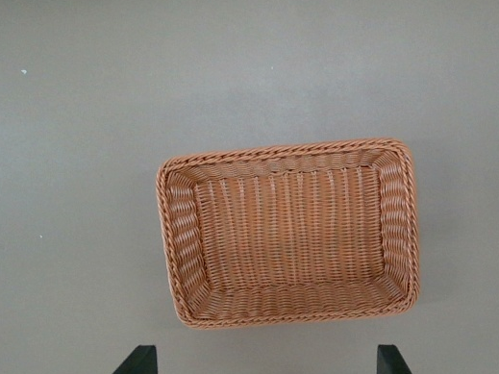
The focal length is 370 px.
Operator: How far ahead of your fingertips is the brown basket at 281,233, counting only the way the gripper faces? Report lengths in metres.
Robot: 0.393 metres
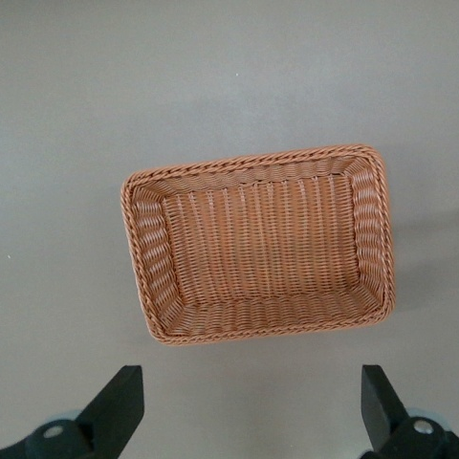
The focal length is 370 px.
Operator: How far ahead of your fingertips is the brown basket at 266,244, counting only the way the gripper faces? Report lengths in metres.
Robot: 0.378 metres
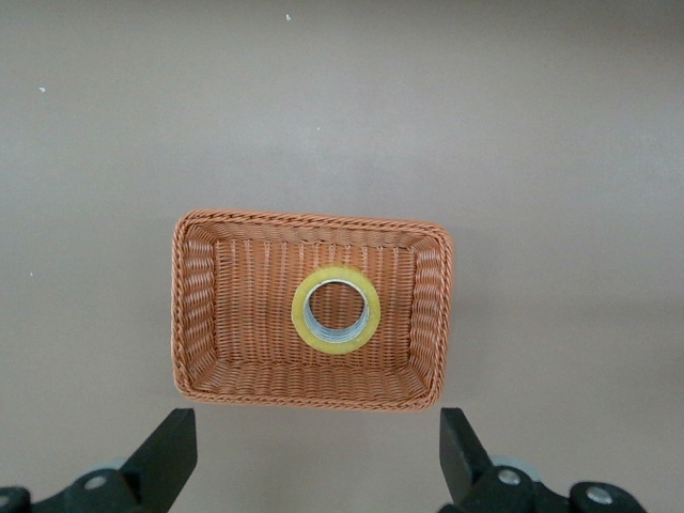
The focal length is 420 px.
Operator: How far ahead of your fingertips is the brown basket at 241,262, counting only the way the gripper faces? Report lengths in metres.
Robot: 0.397 metres
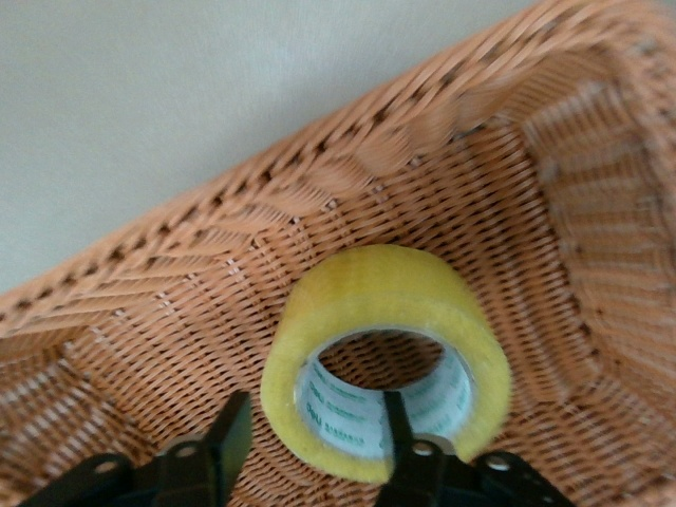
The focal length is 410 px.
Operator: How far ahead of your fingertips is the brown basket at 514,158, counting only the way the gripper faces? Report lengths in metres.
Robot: 0.035 metres
